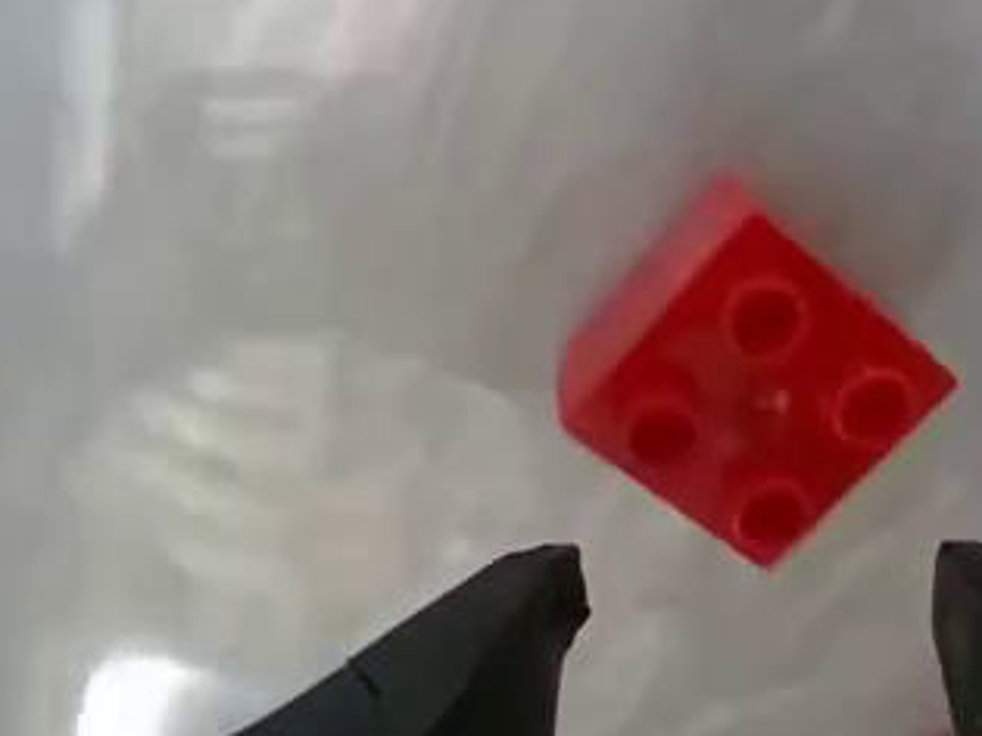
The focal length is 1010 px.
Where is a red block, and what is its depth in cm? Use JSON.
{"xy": [746, 388], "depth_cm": 11.0}
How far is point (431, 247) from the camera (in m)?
0.119
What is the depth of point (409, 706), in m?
0.068
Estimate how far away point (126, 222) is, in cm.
11.4
